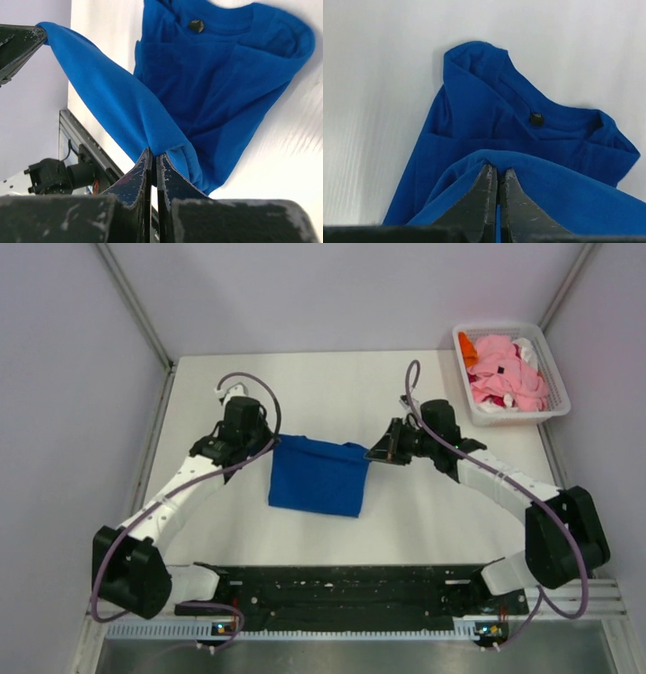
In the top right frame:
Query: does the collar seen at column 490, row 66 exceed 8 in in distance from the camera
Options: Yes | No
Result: Yes
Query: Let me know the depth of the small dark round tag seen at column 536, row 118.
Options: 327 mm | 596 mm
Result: 327 mm
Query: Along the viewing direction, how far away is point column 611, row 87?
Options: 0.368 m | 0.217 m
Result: 0.368 m
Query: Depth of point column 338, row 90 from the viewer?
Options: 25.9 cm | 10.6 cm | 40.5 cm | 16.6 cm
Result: 25.9 cm
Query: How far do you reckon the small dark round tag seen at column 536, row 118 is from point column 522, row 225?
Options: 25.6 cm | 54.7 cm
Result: 25.6 cm
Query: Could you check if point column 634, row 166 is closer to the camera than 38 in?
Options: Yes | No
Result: Yes
